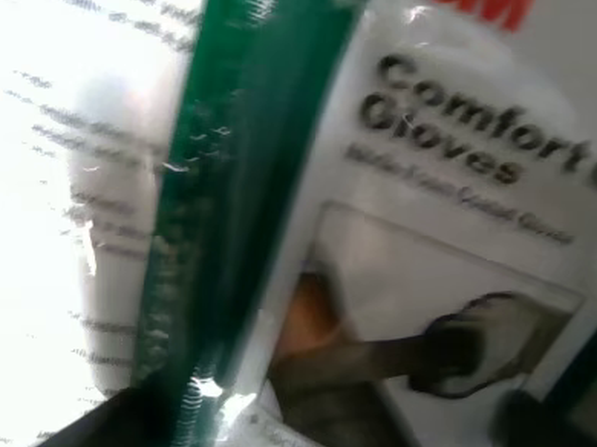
The straight-line distance between the gripper tips and the packet located at (554, 98) is 7 centimeters.
